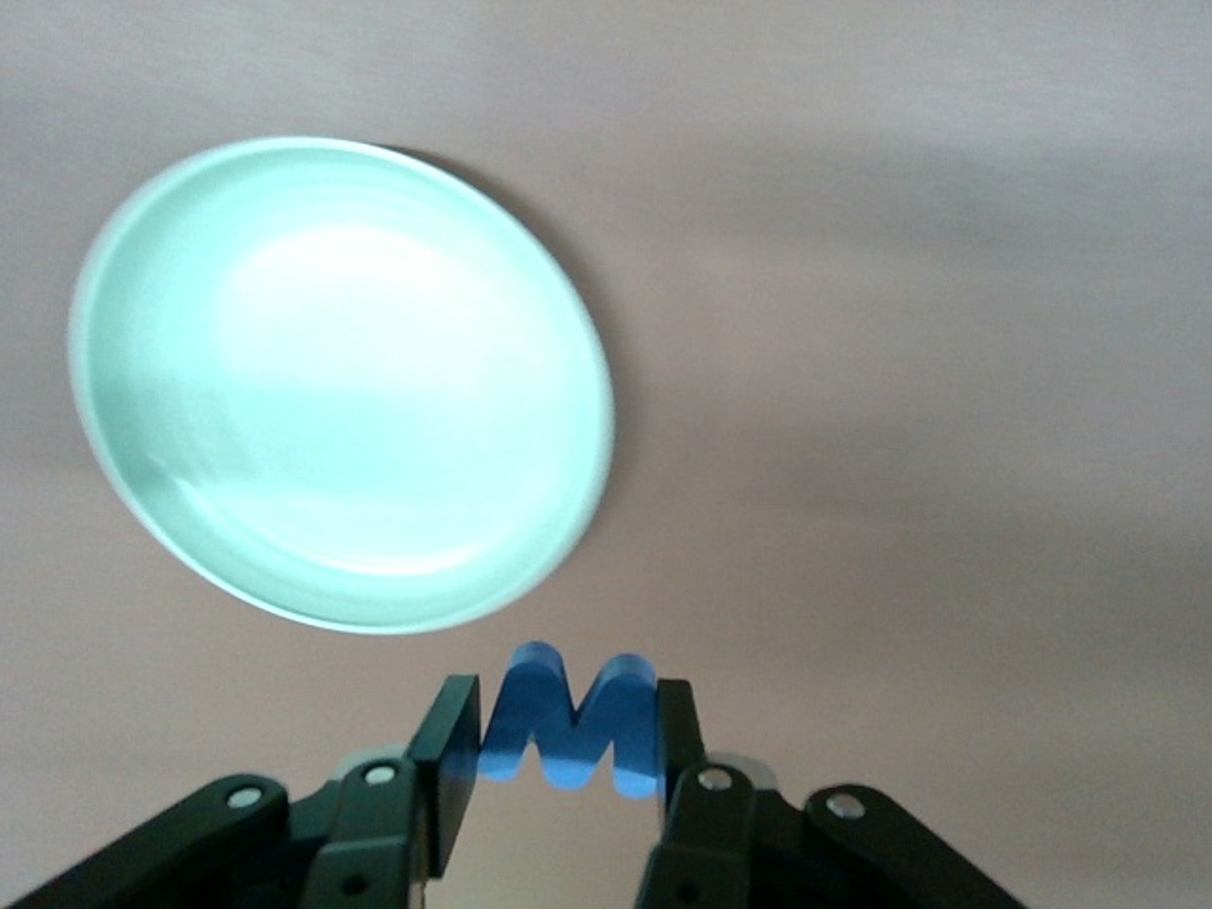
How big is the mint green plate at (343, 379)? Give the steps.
Physical size ≈ 19.8 cm
Edge pixels: (74, 385), (608, 385)
Size in the image = 608 − 74 = 534 px
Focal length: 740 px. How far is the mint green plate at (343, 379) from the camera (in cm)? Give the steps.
Depth = focal length × physical size / size in the image = 740 × 19.8 / 534 = 27.4 cm
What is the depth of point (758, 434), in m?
0.312
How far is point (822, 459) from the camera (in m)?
0.317
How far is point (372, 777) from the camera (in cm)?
11.6
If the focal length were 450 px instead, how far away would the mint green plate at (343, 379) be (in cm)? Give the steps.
Depth = focal length × physical size / size in the image = 450 × 19.8 / 534 = 16.7 cm
